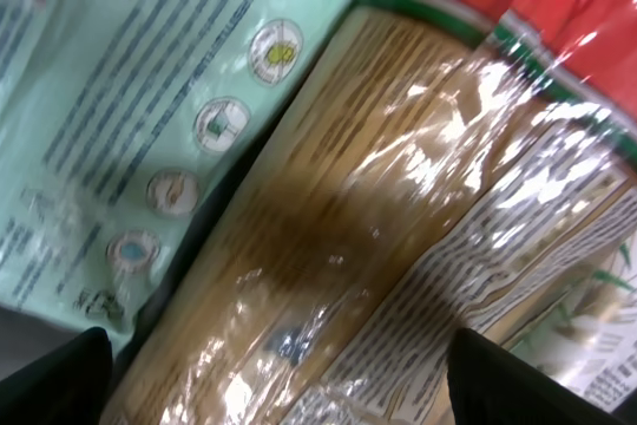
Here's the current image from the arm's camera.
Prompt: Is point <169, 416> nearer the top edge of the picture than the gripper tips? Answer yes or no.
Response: No.

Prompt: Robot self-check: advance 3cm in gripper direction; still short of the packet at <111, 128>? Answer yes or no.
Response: no

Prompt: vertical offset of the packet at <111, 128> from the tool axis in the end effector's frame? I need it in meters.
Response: Move 0.052m up.

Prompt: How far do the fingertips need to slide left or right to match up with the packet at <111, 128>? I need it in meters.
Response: Approximately 0.034m to the left.

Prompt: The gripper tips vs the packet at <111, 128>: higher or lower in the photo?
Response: In the photo, the gripper tips appear lower than the packet at <111, 128>.

